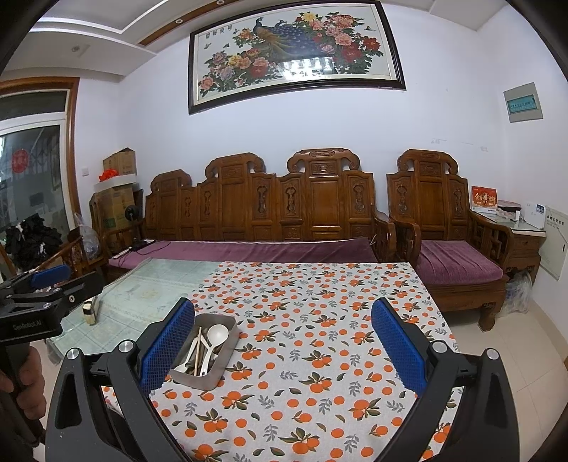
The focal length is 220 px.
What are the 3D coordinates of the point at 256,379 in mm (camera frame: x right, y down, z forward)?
(-56, 294, 394)

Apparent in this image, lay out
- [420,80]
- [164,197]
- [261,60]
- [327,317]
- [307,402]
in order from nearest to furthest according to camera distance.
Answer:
[307,402]
[327,317]
[420,80]
[261,60]
[164,197]

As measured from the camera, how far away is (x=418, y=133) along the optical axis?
1.244 metres

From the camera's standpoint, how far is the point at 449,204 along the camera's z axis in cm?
124.5

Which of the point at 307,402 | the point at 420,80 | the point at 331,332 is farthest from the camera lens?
the point at 420,80

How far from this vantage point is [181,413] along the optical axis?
293 millimetres

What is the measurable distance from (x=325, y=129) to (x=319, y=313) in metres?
1.319

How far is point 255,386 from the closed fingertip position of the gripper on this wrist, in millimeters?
365

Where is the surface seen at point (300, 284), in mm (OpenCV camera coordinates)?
(62, 159, 768)

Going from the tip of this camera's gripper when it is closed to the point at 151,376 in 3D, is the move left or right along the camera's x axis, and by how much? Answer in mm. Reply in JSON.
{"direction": "left", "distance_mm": 52}

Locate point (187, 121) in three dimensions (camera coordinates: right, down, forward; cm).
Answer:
(-86.3, -107.2, 164.2)

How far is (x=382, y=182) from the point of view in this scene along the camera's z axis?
1.429m

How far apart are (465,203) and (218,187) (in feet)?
6.434

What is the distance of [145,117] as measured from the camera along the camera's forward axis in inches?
67.65

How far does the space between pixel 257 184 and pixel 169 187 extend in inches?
35.66

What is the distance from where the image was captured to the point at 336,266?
2.861 ft

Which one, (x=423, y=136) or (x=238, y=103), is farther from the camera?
(x=238, y=103)

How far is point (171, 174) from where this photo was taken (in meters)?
1.804

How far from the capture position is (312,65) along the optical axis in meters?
1.265

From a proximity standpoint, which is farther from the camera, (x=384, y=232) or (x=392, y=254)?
(x=384, y=232)

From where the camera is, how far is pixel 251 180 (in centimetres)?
162.7

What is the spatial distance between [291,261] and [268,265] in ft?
0.943

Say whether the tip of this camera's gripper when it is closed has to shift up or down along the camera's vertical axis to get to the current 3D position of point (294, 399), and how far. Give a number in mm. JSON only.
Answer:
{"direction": "down", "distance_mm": 270}

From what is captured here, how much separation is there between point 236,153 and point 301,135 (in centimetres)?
53.7

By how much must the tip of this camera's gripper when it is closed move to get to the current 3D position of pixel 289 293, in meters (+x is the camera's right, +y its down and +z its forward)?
(0.023, 0.142, 0.589)

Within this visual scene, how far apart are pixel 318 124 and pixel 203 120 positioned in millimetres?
982

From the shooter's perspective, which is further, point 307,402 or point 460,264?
point 460,264
